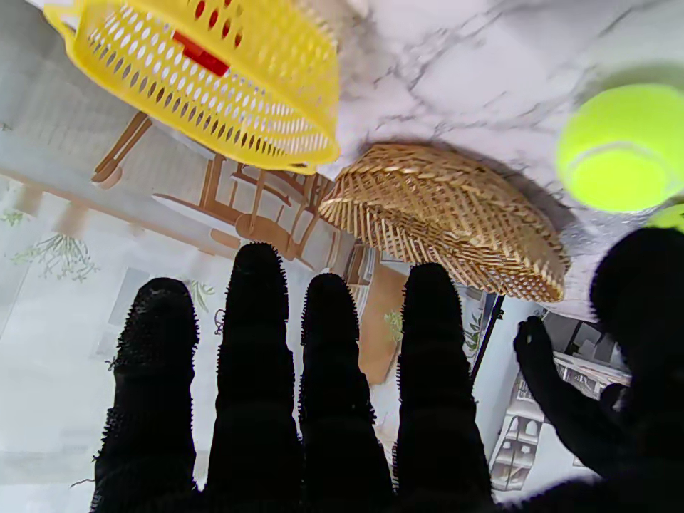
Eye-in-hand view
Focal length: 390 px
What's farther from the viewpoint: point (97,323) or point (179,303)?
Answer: point (97,323)
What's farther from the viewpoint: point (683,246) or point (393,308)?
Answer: point (393,308)
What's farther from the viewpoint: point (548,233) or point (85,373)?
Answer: point (85,373)
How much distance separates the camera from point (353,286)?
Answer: about 43.2in
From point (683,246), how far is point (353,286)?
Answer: about 40.8in
